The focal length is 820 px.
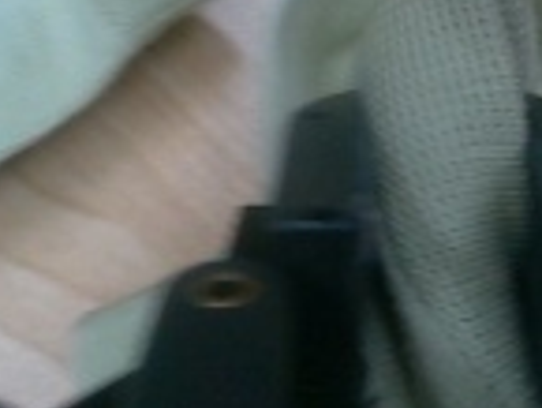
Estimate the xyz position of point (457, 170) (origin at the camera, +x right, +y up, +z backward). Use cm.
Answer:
(1.8, 0.3, -7.5)

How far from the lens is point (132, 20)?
11.2 cm

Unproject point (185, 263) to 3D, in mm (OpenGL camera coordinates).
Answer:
(-12, -8, -117)

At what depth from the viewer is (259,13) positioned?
0.127 metres

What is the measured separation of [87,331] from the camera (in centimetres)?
11.0

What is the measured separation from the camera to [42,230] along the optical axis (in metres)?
0.121

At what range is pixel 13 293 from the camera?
119 millimetres

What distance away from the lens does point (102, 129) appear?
125 millimetres

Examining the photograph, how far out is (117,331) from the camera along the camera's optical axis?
4.06 inches

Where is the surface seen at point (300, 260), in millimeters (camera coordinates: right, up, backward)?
(3, -5, -70)

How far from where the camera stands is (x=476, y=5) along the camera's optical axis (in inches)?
2.89

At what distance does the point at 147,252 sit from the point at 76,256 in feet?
0.033

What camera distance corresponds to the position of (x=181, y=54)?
4.99 inches
